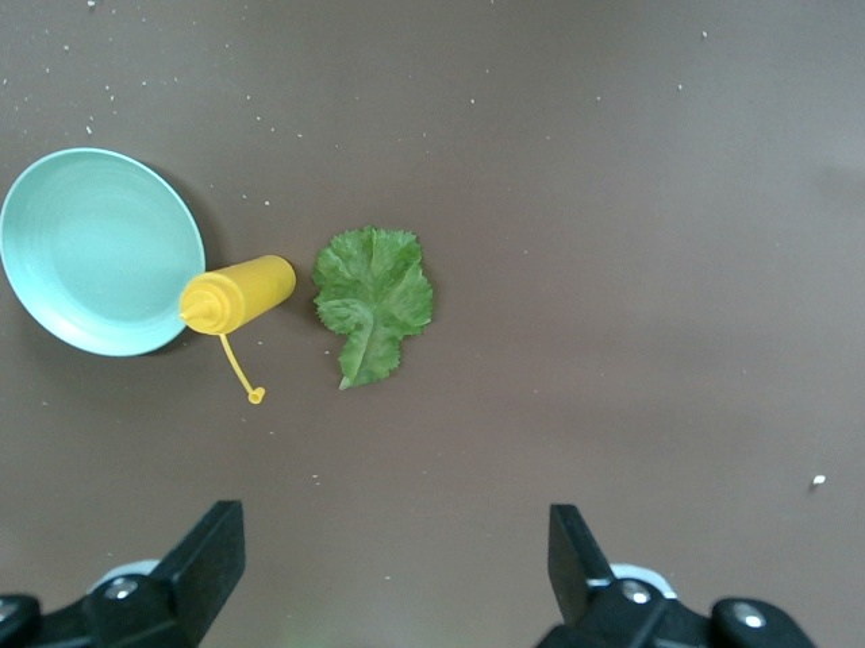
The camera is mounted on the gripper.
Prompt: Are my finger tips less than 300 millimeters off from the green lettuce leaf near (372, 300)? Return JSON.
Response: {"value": false}

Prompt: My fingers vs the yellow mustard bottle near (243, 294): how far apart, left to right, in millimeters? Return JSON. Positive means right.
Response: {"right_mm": -132}

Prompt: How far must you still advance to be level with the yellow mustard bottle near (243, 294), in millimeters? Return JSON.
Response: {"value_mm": 238}

